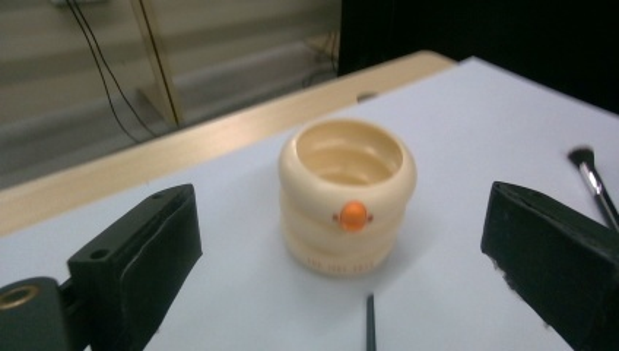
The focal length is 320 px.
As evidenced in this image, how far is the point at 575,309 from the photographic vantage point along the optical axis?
0.217 ft

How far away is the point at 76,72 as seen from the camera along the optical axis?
112.0cm

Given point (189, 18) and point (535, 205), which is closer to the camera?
point (535, 205)

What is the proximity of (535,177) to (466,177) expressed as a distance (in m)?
0.08

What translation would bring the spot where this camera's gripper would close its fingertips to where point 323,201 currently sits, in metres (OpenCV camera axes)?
(-0.001, 0.009, 0.089)

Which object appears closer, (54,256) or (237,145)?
(54,256)

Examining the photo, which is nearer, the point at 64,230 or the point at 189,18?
the point at 64,230

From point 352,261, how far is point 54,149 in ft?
5.01

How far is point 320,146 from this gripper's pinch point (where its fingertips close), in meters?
0.15

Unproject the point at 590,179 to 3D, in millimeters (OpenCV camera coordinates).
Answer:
(316, 4, 353)

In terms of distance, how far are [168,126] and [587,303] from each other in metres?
1.66

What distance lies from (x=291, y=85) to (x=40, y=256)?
1779 mm

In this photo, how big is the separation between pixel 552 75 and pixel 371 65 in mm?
786

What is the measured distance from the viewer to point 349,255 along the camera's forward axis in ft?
0.78

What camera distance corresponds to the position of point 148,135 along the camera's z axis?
147.7 centimetres

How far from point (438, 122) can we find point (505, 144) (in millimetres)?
88

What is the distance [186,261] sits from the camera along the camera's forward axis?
8.5 cm

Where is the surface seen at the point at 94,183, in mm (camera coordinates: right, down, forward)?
(-244, 9, 355)

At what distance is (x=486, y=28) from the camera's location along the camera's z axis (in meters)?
1.05

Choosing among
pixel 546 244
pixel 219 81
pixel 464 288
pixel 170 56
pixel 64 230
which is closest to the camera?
pixel 546 244

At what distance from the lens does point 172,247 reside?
0.259 feet

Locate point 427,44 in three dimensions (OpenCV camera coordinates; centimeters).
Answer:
(48.3, -54.2, 130.3)

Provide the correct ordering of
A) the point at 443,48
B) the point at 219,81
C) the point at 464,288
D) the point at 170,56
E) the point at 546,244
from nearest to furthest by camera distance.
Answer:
the point at 546,244, the point at 464,288, the point at 443,48, the point at 170,56, the point at 219,81

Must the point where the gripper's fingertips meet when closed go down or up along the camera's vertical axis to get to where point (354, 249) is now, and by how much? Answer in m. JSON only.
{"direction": "down", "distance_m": 0.046}

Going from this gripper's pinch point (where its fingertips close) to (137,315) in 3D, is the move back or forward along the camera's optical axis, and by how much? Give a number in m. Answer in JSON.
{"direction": "back", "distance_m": 0.049}

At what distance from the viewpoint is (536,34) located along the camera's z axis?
3.063ft

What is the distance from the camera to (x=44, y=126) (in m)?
1.24
